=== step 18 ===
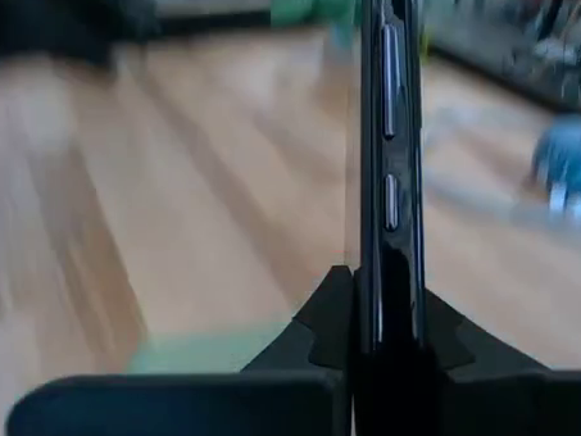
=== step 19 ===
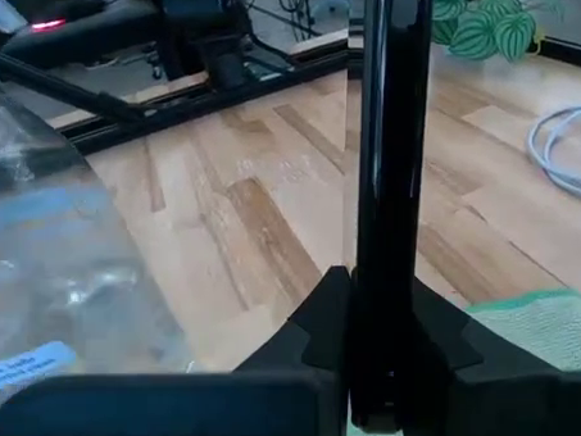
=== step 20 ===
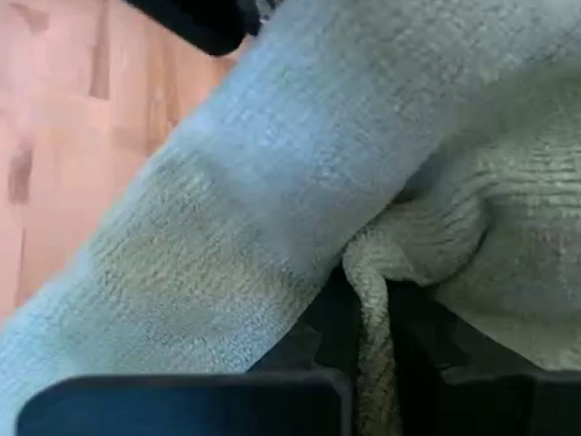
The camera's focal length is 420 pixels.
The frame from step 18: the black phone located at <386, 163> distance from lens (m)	0.071
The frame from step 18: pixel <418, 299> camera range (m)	0.065
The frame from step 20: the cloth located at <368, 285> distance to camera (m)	0.085
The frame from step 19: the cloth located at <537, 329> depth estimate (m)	0.208
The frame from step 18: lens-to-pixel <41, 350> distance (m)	0.203
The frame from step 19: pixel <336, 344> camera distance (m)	0.063
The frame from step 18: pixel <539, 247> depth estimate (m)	0.259
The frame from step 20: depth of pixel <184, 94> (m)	0.370
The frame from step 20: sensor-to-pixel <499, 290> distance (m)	0.082
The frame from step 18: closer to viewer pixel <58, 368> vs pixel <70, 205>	pixel <58, 368>
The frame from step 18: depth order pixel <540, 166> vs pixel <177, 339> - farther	pixel <540, 166>
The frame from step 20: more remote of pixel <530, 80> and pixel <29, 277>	pixel <29, 277>
